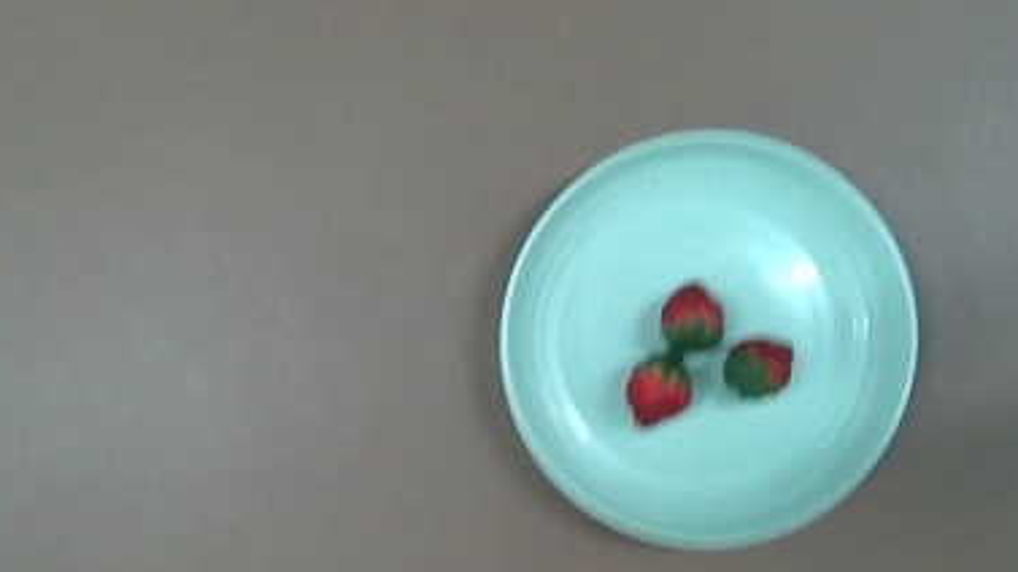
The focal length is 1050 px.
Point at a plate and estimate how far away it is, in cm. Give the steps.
Position in the image: (743, 214)
Edges: (708, 130), (708, 549)
Apparent size = 549 − 130 = 419 px
Actual size ≈ 20.2 cm
Depth = focal length × actual size ÷ apparent size = 1050 × 20.2 ÷ 419 = 50.6 cm
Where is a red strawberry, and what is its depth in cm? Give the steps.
Position in the image: (760, 362)
Edges: (725, 366), (792, 366)
Apparent size = 792 − 725 = 67 px
Actual size ≈ 3.2 cm
Depth = focal length × actual size ÷ apparent size = 1050 × 3.2 ÷ 67 = 50.1 cm
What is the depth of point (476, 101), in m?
0.530
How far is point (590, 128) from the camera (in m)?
0.527
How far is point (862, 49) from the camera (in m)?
0.518
